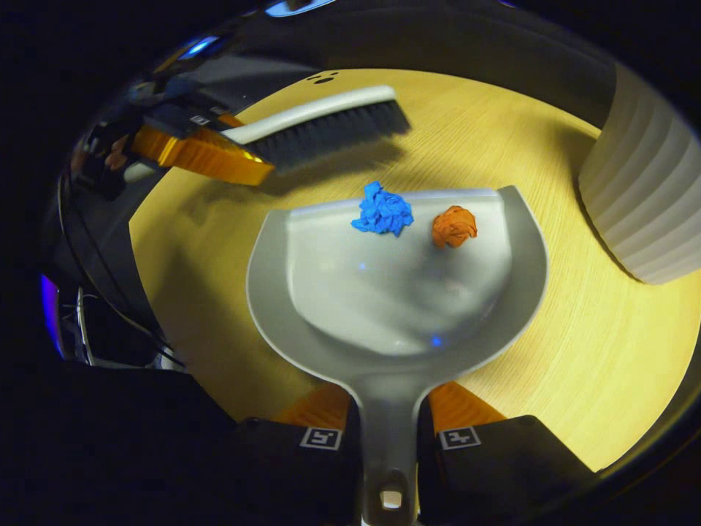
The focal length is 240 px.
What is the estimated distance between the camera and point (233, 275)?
8.00 inches

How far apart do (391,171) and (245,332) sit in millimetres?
205

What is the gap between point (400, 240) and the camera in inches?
6.69

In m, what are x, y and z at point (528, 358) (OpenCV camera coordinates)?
(0.117, 0.074, 0.111)

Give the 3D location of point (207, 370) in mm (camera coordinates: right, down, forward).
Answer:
(-149, 116, 177)

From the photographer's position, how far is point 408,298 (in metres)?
0.155

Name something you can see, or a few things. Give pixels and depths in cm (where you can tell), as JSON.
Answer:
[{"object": "orange paper ball", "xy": [453, 226], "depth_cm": 14.9}, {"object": "blue paper ball", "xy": [382, 210], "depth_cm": 16.8}, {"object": "grey dustpan", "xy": [394, 307], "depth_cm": 15.6}, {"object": "bin", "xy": [657, 197]}]

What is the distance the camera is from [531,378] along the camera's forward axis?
0.104 meters

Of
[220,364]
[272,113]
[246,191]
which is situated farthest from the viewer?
[272,113]

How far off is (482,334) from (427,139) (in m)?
0.216

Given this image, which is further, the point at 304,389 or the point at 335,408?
the point at 304,389

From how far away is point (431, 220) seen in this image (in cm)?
16.7

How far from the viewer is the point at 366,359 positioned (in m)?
0.139

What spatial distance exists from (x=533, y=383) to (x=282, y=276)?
21.1 centimetres

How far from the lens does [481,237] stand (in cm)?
15.2

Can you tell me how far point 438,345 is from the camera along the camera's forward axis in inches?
5.32

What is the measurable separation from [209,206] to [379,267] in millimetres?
243

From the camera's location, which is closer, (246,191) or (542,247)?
(542,247)
